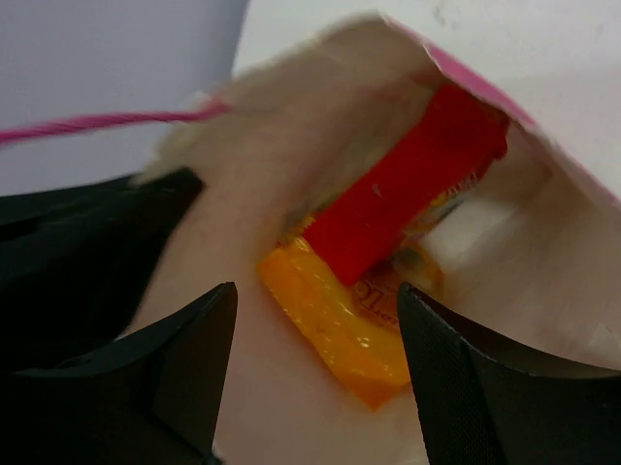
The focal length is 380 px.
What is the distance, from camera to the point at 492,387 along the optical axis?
6.8 centimetres

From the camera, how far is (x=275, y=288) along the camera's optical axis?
0.811 ft

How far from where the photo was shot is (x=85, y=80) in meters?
0.469

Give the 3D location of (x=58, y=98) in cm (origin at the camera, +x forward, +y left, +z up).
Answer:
(45.5, 31.4, 17.0)

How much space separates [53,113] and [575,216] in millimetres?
567

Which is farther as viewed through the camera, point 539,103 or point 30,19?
point 30,19

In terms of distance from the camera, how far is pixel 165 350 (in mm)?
84

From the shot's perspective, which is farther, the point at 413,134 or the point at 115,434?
the point at 413,134

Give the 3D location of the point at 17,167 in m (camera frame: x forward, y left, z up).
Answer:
(0.451, 0.360, 0.086)

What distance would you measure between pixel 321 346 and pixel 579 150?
0.851 ft

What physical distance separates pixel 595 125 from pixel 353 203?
0.215 metres

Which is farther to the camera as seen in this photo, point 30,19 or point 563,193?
point 30,19

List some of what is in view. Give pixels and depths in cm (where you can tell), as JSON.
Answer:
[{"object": "red packet", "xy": [407, 188], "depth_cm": 23.9}, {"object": "pink cord handle", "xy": [98, 125]}, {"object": "orange packet", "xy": [339, 335], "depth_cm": 23.7}, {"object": "bag", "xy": [292, 117]}]

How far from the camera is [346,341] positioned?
0.236 m

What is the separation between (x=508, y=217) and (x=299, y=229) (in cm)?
19.9

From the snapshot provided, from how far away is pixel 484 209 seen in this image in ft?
1.149

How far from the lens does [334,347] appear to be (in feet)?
0.775

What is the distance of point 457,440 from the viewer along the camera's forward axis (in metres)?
0.086
